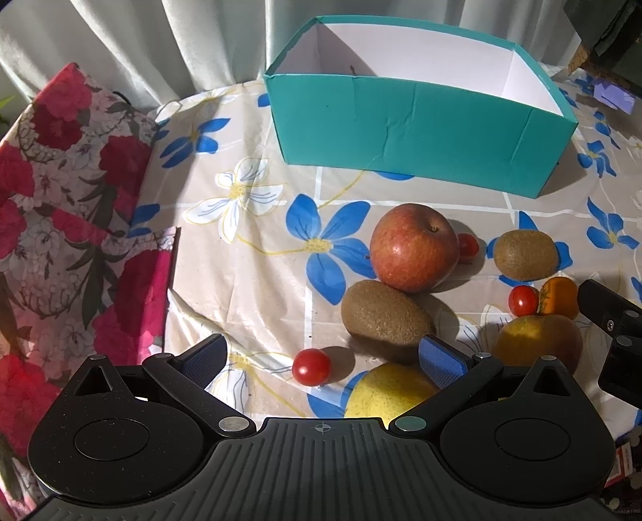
Need to know the nearer one: the point at (175, 343) or the point at (511, 85). the point at (175, 343)
Which one is closer to the lens, the point at (511, 181) or the point at (435, 57), in this image? the point at (511, 181)
I need the actual distance from the point at (435, 57) to the point at (511, 181), not the on-screen one. A rough figure will do. ~22 cm
Given the point at (279, 295) and the point at (231, 211), return the one farther from the camera. the point at (231, 211)
what is distance of the point at (85, 286) to the camera
A rough figure will do. ~24 cm
distance the point at (85, 286) and the point at (231, 211)
A rough figure will do. ~18 cm
